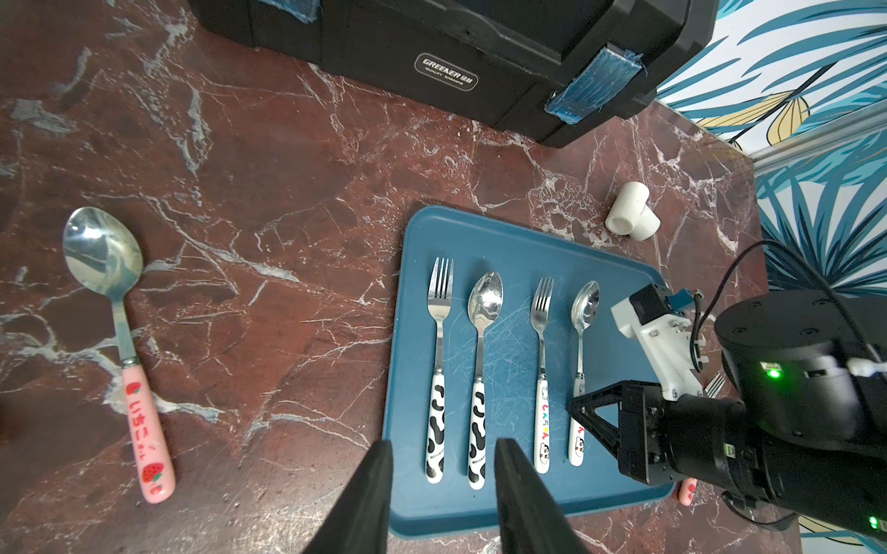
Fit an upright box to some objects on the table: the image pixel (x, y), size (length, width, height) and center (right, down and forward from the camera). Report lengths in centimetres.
1. spoon with pink handle: [100, 251]; [17.4, 3.4, 2.1]; [-20.2, 4.6, 19.7] cm

